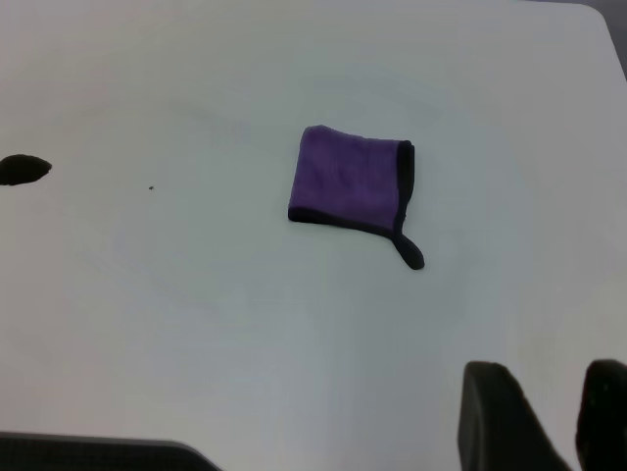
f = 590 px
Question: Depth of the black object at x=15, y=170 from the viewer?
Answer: Approximately 23.7 inches

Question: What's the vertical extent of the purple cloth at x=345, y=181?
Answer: Approximately 0.7 inches

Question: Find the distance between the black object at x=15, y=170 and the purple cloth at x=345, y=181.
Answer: Approximately 13.0 inches

